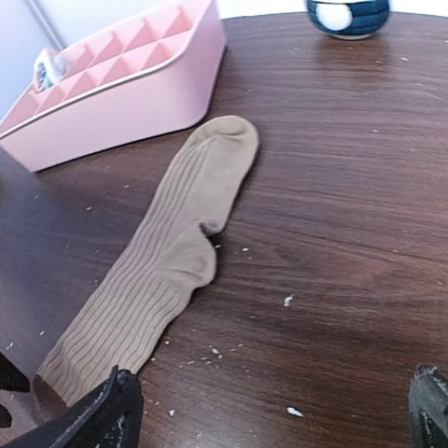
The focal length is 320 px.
Suppose the pink tray near (140,78) gets bumped leftward in the photo. Does that move it toward the centre?
Answer: no
Is the part of the pink tray near (140,78) lost if only the left half of the frame is kept?
Answer: no
